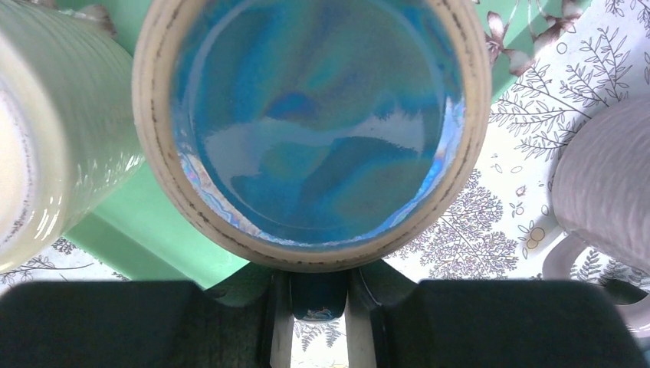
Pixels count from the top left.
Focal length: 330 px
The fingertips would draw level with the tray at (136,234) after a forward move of 2.5 cm.
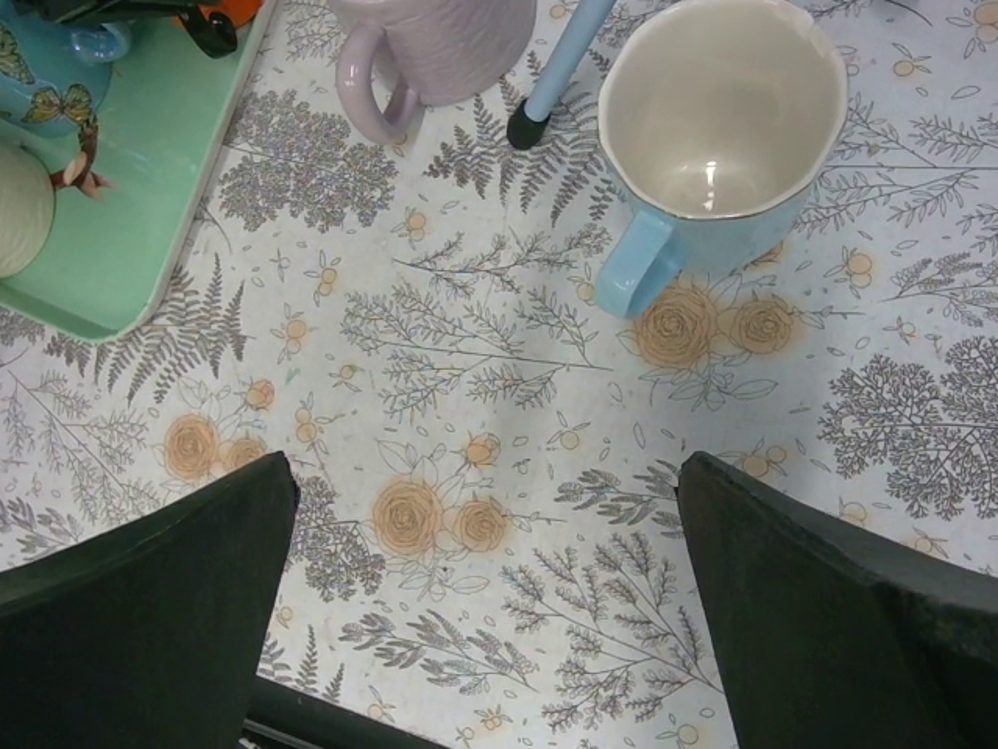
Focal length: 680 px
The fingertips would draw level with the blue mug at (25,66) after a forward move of 32.1 cm.
